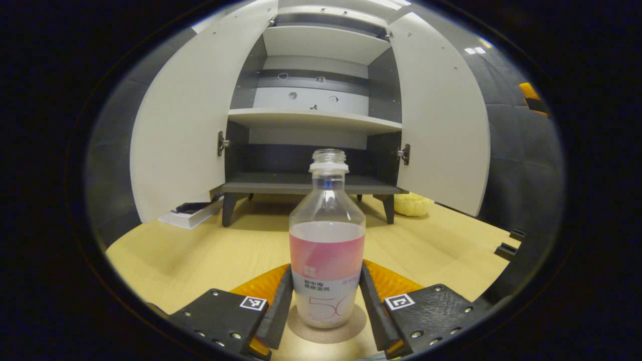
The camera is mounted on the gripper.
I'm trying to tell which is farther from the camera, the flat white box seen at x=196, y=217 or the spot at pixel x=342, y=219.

The flat white box seen at x=196, y=217.

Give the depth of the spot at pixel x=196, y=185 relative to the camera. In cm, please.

22.6 cm.

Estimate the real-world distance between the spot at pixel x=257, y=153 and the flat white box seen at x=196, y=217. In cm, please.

33.0 cm.

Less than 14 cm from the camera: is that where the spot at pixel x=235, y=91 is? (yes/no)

No.

